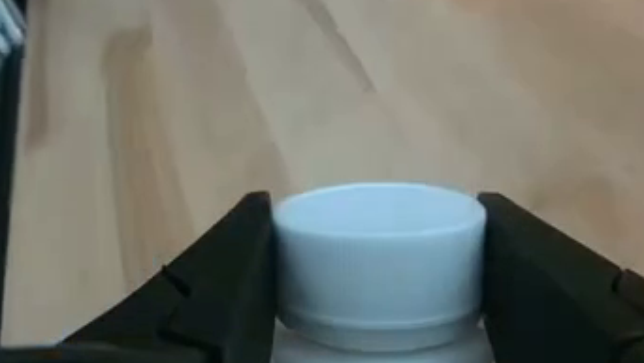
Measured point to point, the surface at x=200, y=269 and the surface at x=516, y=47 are 0.173 m apart.
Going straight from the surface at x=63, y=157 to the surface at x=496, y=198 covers 0.267 m.
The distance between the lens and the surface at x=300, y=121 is 0.248 m.
